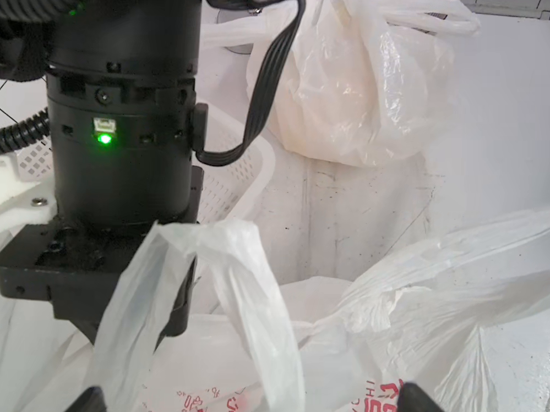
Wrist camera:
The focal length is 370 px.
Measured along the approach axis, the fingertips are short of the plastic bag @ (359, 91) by thirty-one centimetres.
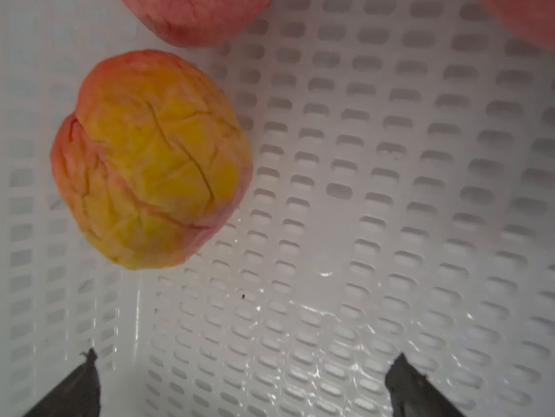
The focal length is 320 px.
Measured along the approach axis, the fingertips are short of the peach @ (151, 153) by three centimetres.
